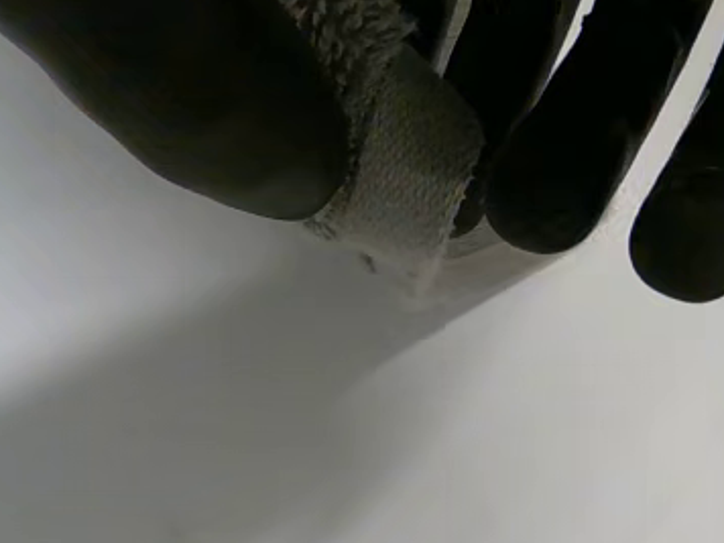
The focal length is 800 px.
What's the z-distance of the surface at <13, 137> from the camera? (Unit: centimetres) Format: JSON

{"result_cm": 27}

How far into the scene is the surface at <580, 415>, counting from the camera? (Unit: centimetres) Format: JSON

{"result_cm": 36}

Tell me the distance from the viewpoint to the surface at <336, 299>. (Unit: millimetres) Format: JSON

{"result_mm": 311}

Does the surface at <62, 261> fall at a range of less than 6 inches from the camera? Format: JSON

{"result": false}

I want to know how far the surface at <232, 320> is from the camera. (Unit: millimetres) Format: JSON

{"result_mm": 286}

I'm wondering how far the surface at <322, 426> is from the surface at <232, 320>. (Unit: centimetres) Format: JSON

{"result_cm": 5}

